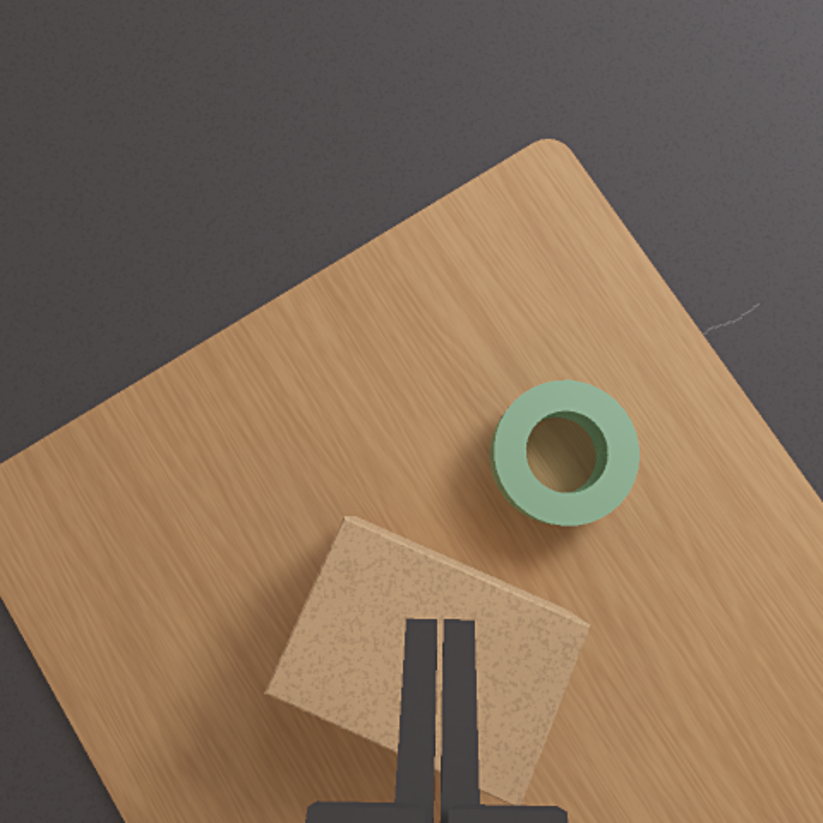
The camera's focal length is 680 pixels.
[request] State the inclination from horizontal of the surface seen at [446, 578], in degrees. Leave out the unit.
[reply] 0
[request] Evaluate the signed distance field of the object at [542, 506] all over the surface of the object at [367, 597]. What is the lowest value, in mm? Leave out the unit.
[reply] 27
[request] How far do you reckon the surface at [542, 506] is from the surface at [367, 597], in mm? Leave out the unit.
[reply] 74
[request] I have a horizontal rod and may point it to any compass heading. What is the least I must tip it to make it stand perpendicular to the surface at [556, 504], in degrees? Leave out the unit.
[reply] 90
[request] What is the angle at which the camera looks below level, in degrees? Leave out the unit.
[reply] 82
